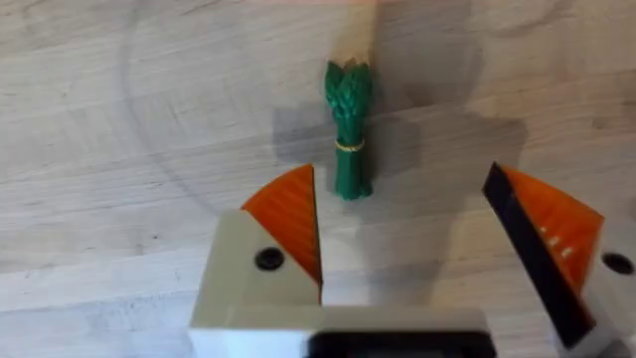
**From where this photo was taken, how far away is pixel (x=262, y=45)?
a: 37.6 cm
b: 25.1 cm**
b

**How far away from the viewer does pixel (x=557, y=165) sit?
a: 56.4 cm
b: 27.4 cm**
b

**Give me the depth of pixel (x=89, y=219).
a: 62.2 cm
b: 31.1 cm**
b

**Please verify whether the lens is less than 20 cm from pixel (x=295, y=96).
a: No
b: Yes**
a

